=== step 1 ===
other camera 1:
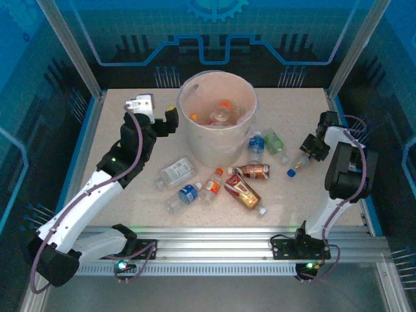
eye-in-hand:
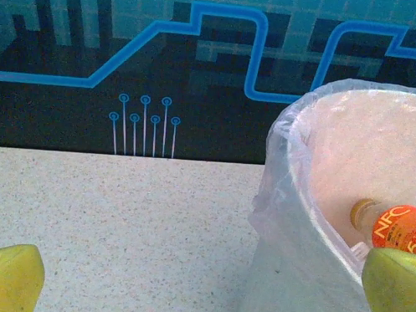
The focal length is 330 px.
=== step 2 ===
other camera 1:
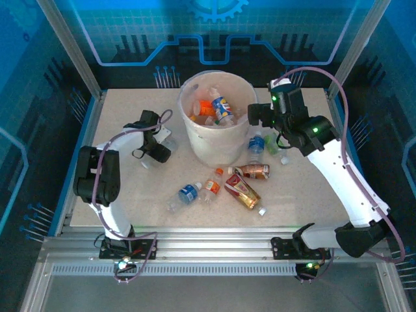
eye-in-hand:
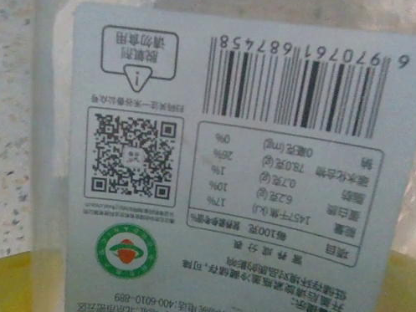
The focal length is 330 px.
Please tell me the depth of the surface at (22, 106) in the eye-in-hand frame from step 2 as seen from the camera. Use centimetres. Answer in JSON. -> {"answer_cm": 12.5}
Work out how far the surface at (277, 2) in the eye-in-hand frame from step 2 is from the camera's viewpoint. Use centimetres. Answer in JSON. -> {"answer_cm": 10.6}
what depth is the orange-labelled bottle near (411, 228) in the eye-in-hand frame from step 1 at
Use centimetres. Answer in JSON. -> {"answer_cm": 26.7}
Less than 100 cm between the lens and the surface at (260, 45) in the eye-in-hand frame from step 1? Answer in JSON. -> {"answer": true}
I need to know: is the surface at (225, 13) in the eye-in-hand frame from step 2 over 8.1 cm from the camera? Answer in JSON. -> {"answer": true}
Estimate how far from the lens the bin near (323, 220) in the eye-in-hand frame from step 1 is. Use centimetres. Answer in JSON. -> {"answer_cm": 17.1}
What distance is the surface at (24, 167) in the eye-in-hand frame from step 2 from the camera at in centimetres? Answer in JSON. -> {"answer_cm": 13.1}
